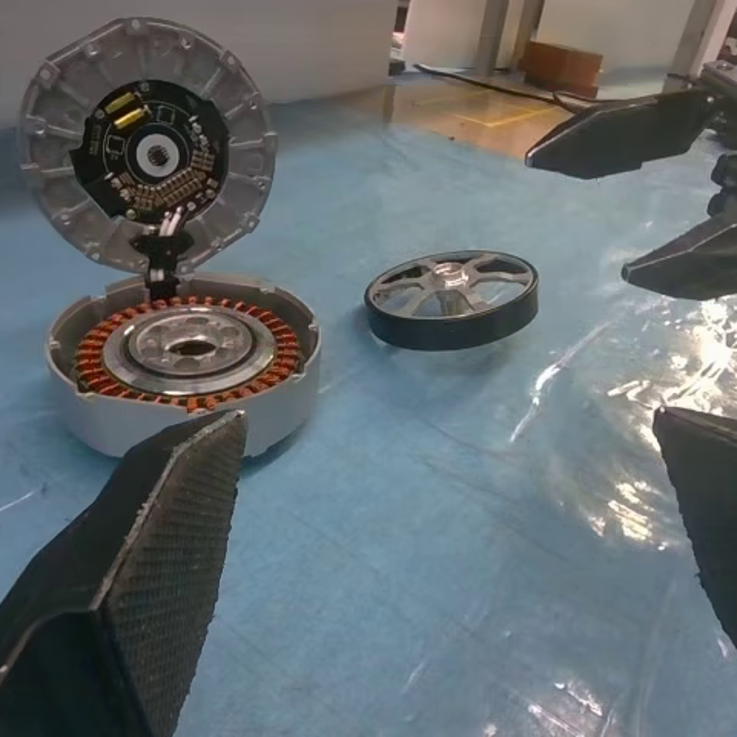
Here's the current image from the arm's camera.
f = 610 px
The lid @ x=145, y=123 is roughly 0.089 m across.
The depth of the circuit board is 0.224 m.
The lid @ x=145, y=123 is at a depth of 0.217 m.
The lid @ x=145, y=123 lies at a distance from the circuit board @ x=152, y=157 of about 0.012 m.
